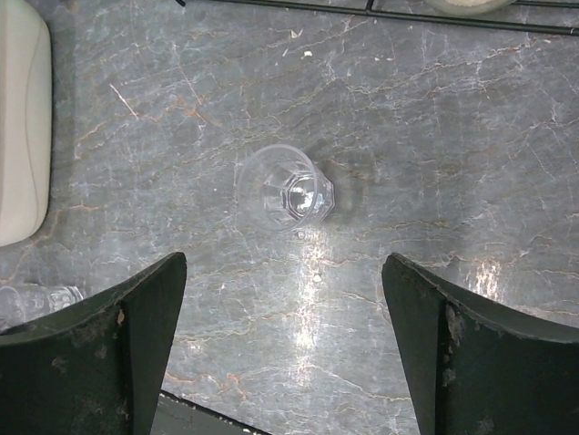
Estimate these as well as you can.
Operator: Compute the depth of the tabletop at pixel x=453, y=136 in camera coordinates. Use a full sentence.
Robot: In camera coordinates, the tabletop at pixel x=453, y=136 has a depth of 10.8 inches.
Operator: Could you estimate how far the surface at x=218, y=395 is from the camera? Use a full sentence.
Robot: Looking through the camera, the surface at x=218, y=395 is about 13.7 inches away.
Operator: Camera-wise, the surface at x=523, y=398 or the surface at x=559, y=216, which is closer? Use a full sentence.
Robot: Of the surface at x=523, y=398 and the surface at x=559, y=216, the lower depth value goes to the surface at x=523, y=398.
Operator: Find how much deeper the surface at x=183, y=64 is than the surface at x=523, y=138 in this image. Use a full sentence.
Robot: The distance from the camera to the surface at x=183, y=64 minus the distance to the surface at x=523, y=138 comes out to 5.0 inches.
Operator: How far is the surface at x=406, y=45 from me, looking through this camera? Use a full sentence.
Robot: The depth of the surface at x=406, y=45 is 11.4 inches.
Operator: Need depth of the surface at x=516, y=82 from the camera. Use a full sentence.
Robot: Looking through the camera, the surface at x=516, y=82 is about 10.2 inches away.
Operator: How far apart, point to point, are the tabletop at pixel x=453, y=136 and the surface at x=523, y=138? Use a full sentence.
Robot: As the crow flies, the tabletop at pixel x=453, y=136 to the surface at x=523, y=138 is 1.8 inches.
